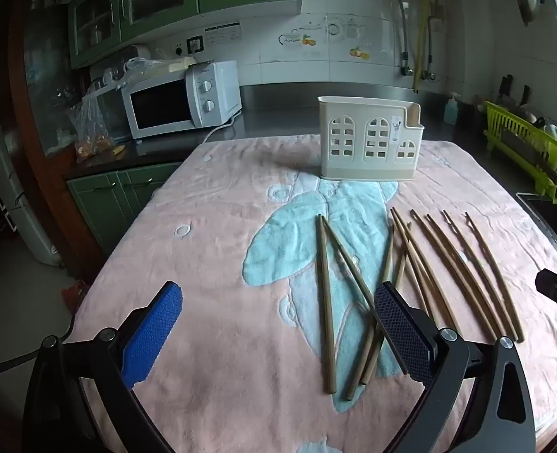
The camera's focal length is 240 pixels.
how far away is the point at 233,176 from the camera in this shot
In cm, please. 46.4
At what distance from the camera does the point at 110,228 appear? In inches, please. 37.3
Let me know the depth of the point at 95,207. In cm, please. 86.7
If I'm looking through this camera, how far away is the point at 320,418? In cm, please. 14.6
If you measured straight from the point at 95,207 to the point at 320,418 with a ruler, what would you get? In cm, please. 116.2
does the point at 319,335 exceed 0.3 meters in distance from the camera no
